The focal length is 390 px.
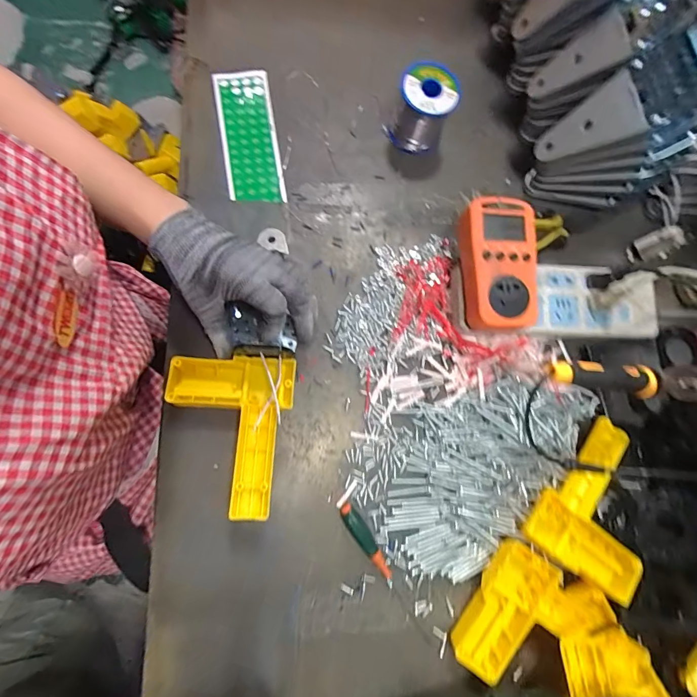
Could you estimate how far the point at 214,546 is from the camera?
366mm

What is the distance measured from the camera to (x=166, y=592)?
35.2cm

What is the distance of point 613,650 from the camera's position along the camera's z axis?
1.136 ft

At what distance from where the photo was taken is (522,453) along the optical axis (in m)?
0.388

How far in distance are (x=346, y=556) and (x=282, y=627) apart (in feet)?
0.269

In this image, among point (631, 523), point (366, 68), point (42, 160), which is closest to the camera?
point (42, 160)

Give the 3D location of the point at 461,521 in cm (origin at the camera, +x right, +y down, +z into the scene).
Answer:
(11.2, 17.2, 38.3)

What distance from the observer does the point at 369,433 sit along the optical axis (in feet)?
1.296

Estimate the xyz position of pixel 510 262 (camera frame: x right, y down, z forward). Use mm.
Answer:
(157, -84, 374)

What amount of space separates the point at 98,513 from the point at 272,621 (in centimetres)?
18.3

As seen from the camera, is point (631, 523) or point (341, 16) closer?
point (631, 523)

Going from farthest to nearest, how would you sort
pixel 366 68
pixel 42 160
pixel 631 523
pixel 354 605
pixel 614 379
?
1. pixel 366 68
2. pixel 631 523
3. pixel 354 605
4. pixel 614 379
5. pixel 42 160

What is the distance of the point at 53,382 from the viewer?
0.821ft

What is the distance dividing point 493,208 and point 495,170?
142mm

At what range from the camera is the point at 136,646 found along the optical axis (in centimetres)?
101.0

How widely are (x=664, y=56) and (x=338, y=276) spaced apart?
1.177 ft

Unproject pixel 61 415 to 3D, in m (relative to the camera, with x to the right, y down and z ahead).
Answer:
(-0.180, 0.042, 0.242)

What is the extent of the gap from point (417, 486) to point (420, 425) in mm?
60

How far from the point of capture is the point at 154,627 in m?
0.347

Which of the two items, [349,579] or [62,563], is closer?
[349,579]

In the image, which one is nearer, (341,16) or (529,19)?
(529,19)

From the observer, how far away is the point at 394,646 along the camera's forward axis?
14.20 inches

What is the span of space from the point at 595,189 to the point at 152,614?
642mm
